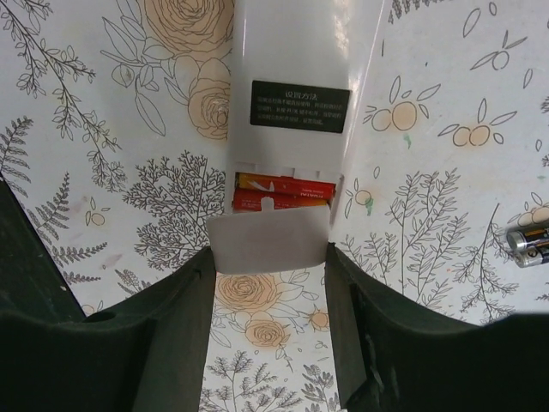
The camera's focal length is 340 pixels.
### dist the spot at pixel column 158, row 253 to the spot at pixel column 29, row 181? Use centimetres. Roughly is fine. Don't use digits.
seven centimetres

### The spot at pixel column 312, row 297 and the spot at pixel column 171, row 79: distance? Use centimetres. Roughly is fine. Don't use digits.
fourteen centimetres

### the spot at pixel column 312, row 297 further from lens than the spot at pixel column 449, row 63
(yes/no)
yes

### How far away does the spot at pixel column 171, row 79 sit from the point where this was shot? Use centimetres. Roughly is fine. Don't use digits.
fourteen centimetres

